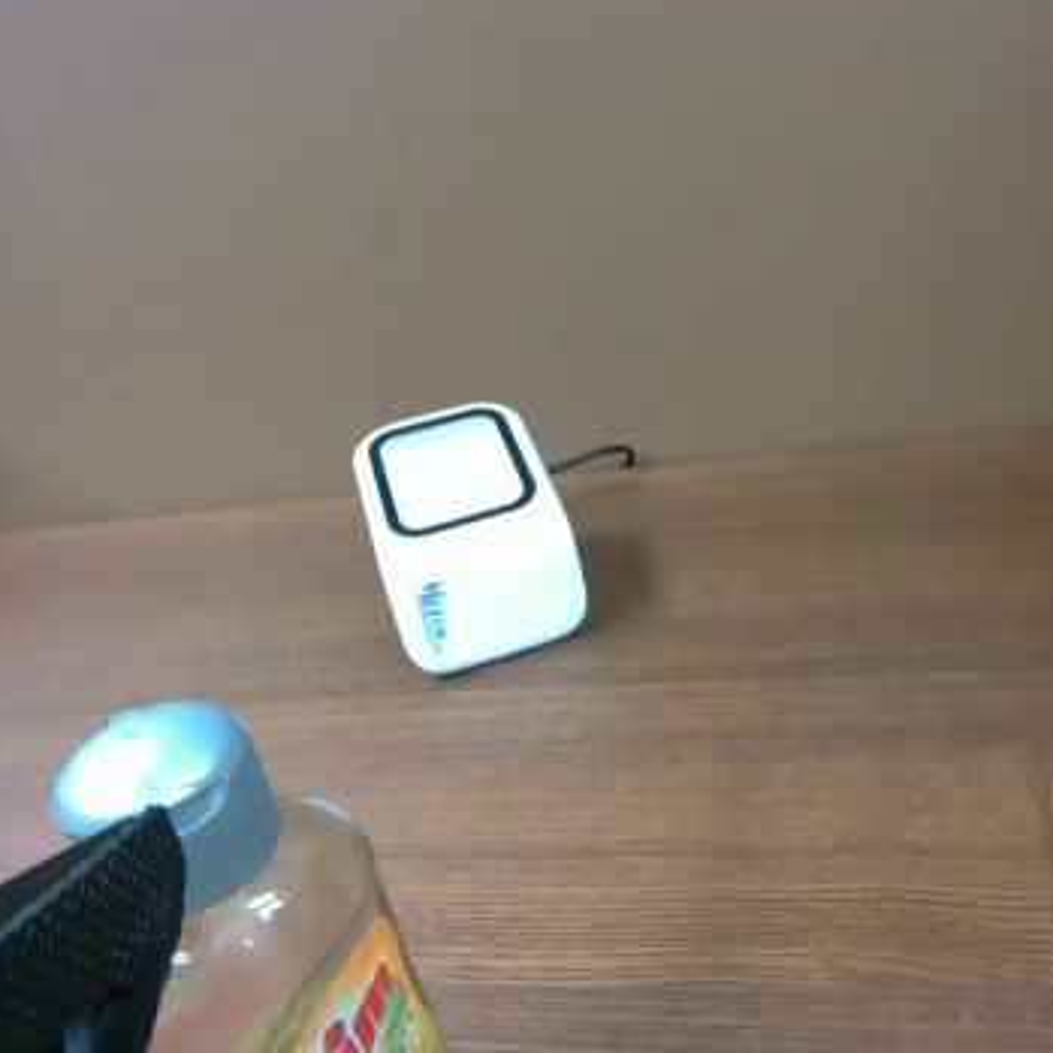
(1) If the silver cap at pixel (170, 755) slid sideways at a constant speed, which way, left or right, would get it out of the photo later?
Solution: right
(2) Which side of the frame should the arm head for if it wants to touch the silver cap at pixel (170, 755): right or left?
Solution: left
